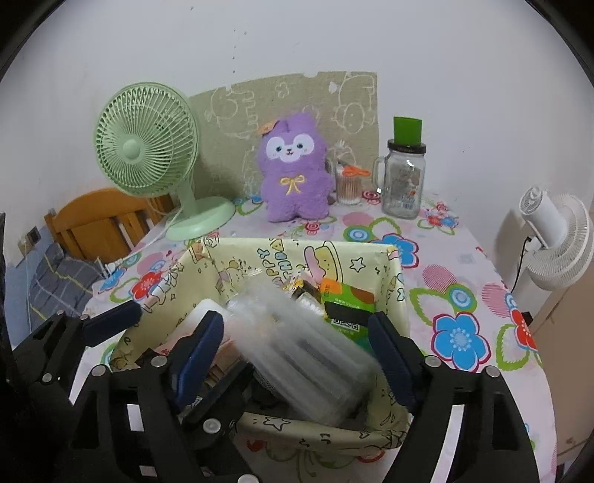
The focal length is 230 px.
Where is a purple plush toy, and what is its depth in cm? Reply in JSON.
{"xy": [296, 185], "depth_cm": 38.8}
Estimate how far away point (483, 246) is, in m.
0.541
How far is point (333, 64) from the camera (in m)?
0.341
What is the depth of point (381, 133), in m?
0.421
